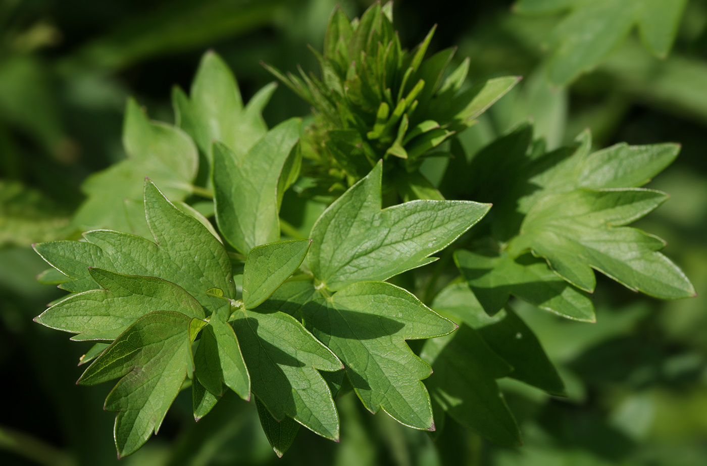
Quick check: how far is the spot at (147, 384) from the narrow pointed leaflet at (148, 257)? Roughly is fine. Write numbers in words.
one inch
Kindly provide the distance between the spot at (366, 325) and the spot at (254, 266). Roughly is fine. Write numbers in words.
one inch
depth from camera for the glossy leaf at (383, 234)
Roughly is fine. Write numbers in words.
seven inches
Guess how far the spot at (438, 100) is from the lens. Roughly is fine. Write numbers in words.
eight inches
What distance separates the narrow pointed leaflet at (148, 257) from the camera? Roughly is fine. Write numbers in words.
seven inches
Depth reading at the spot at (147, 384)? Roughly is fine. Write numbers in words.
seven inches
